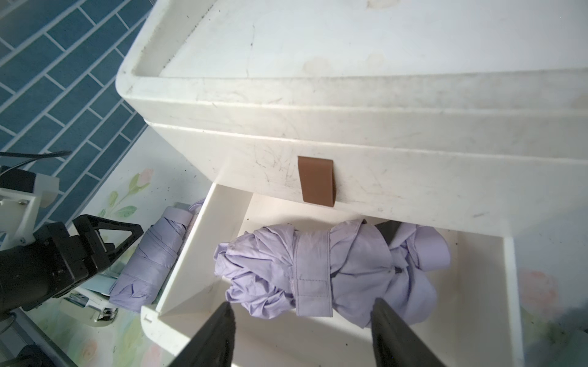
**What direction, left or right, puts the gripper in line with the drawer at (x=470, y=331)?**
Right

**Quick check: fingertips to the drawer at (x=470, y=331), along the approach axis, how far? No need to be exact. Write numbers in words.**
Three centimetres

